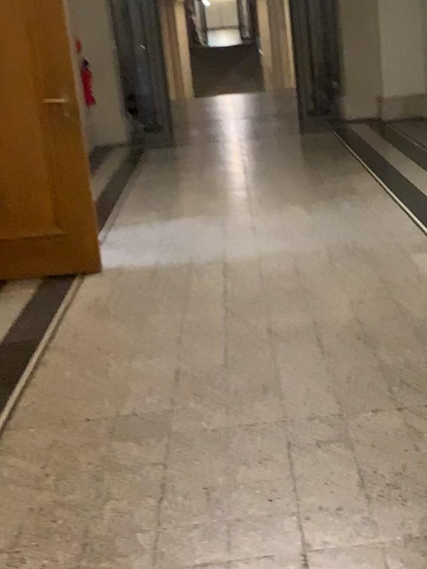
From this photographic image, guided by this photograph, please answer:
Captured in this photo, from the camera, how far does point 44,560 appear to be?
2692 mm

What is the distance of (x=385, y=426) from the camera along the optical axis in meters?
3.21

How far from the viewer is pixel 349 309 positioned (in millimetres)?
4415

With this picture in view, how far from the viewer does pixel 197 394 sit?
144 inches

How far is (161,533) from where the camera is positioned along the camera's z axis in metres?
2.74

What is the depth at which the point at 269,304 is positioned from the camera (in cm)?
461

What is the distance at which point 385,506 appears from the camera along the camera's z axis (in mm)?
2720

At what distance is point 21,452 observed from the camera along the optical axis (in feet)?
11.0

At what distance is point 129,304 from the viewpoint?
485cm
